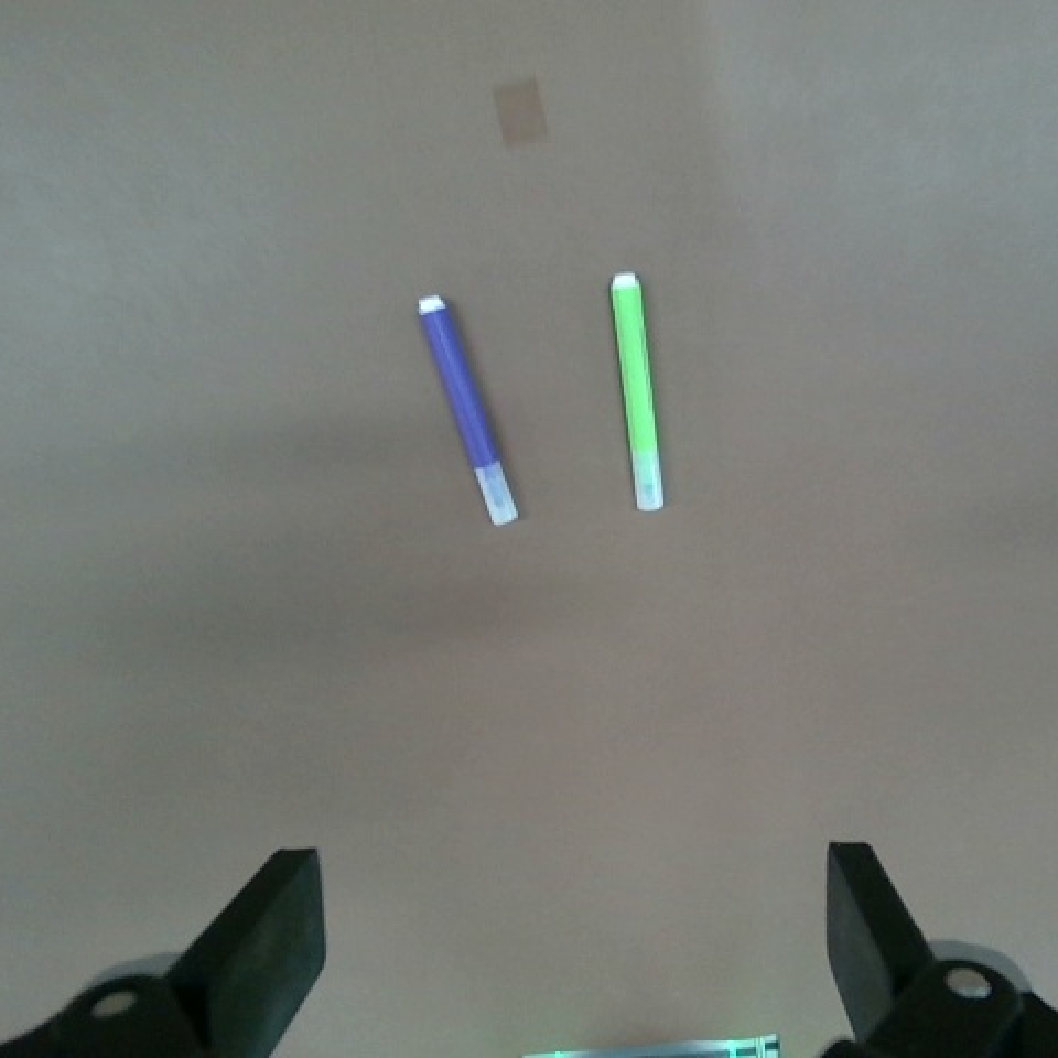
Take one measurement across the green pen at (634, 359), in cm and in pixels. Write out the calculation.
Actual size ≈ 13.4 cm
Endpoints: (624, 273), (652, 510)
Apparent size = √((652 - 624)² + (510 - 273)²) = 239 px
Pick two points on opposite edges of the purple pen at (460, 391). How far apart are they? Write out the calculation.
Actual size ≈ 13.5 cm
Endpoints: (428, 296), (506, 523)
Apparent size = √((506 - 428)² + (523 - 296)²) = 240 px
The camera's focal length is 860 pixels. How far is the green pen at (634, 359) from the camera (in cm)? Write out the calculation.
Depth = focal length · actual size / apparent size = 860 · 13.4 / 239 = 48.2 cm
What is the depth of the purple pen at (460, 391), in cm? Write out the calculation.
Depth = focal length · actual size / apparent size = 860 · 13.5 / 240 = 48.4 cm
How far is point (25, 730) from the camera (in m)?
0.550
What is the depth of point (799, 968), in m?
0.615
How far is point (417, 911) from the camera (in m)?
0.597
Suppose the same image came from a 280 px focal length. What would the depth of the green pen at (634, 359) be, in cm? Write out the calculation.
Depth = focal length · actual size / apparent size = 280 · 13.4 / 239 = 15.7 cm
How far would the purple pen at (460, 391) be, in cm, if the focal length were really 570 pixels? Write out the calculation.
Depth = focal length · actual size / apparent size = 570 · 13.5 / 240 = 32.1 cm
